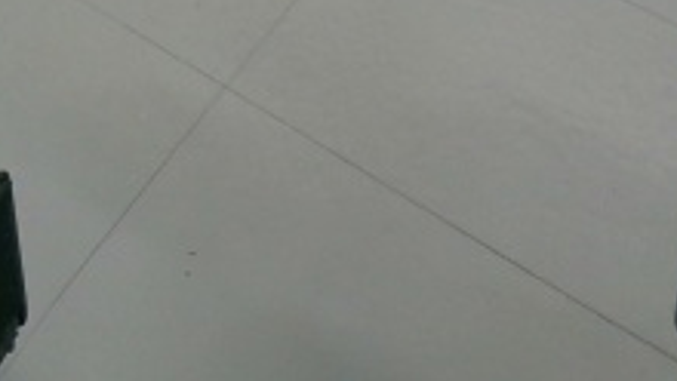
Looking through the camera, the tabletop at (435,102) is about 20.0 centimetres away.
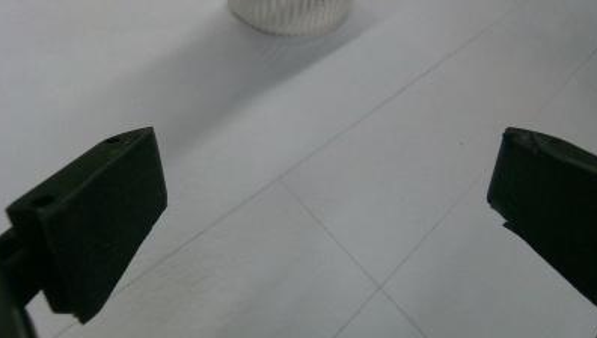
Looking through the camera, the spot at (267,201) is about 20.9 centimetres away.
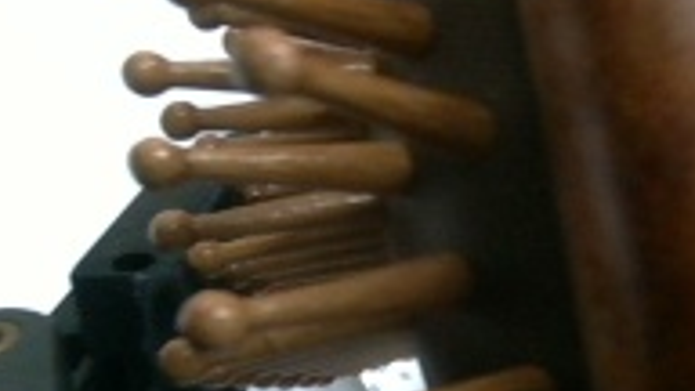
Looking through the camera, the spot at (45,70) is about 24.5 centimetres away.
